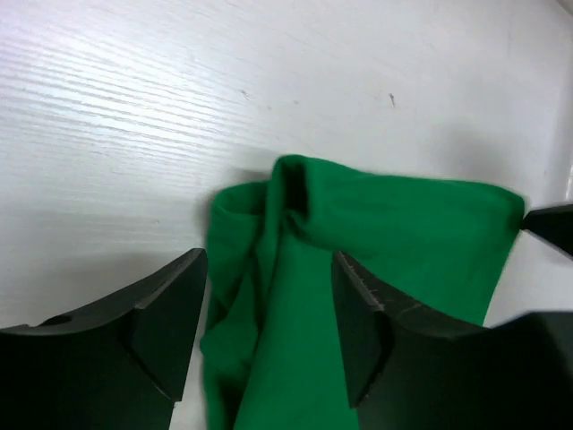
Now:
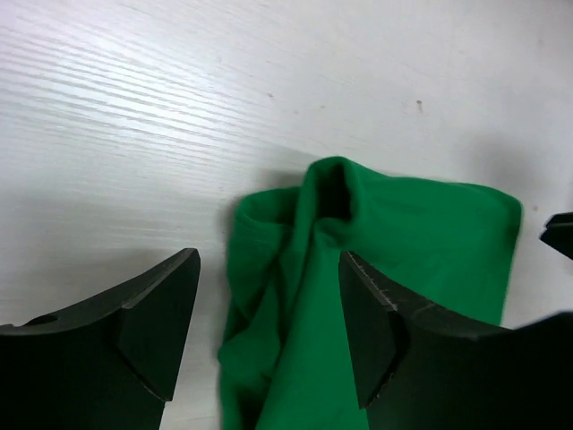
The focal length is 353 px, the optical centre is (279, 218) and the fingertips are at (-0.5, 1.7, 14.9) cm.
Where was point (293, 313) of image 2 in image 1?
[268, 301]
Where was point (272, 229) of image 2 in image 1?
[247, 221]
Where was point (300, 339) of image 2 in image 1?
[278, 326]
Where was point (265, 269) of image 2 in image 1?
[242, 259]
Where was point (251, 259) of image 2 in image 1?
[228, 250]
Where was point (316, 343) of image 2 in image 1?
[295, 330]
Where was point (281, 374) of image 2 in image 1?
[260, 361]
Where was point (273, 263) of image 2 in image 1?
[249, 254]
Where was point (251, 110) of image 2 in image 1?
[224, 107]
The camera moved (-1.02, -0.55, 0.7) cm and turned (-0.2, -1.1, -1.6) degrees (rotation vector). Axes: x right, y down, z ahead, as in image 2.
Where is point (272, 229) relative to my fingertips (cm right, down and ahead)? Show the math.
Same point in image 1: (247, 221)
Lens distortion: small
With the camera's turn undone = (247, 221) rotated by (0.2, 1.1, 1.6) degrees = (254, 219)
Parallax in x = 254 - 272 = -18 px
Pixels from centre = 254 - 279 = -25 px
Depth = (focal length * move right - pixels from centre * move ahead) / parallax = (353 * (-1.02) - (-25) * 0.7) / (-18) = (-360.06 - (-17.5)) / (-18) = -342.56 / (-18) = 19.0 cm
Right of the camera = (x - centre x) * depth / focal length = (272 - 279) * 19.0 / 353 = -0.4 cm
Down from the camera = (y - centre y) * depth / focal length = (229 - 218) * 19.0 / 353 = 0.6 cm
Offset = (right, down, depth) - fingertips = (-0.4, 0.6, 19.0) - (-0.5, 1.7, 14.9) = (0.1, -1.1, 4.1) cm
Between the fingers? no
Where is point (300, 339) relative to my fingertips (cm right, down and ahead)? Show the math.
Same point in image 1: (278, 326)
Lens distortion: small
With the camera's turn undone = (278, 326) rotated by (0.2, 1.1, 1.6) degrees = (282, 325)
Parallax in x = 282 - 300 = -18 px
Pixels from centre = 282 - 279 = 3 px
Depth = (focal length * move right - pixels from centre * move ahead) / parallax = (353 * (-1.02) - 3 * 0.7) / (-18) = (-360.06 - 2.1) / (-18) = -362.16 / (-18) = 20.1 cm
Right of the camera = (x - centre x) * depth / focal length = (300 - 279) * 20.1 / 353 = 1.2 cm
Down from the camera = (y - centre y) * depth / focal length = (339 - 218) * 20.1 / 353 = 6.9 cm
Offset = (right, down, depth) - fingertips = (1.2, 6.9, 20.1) - (-0.5, 1.7, 14.9) = (1.7, 5.2, 5.2) cm
Between the fingers? no
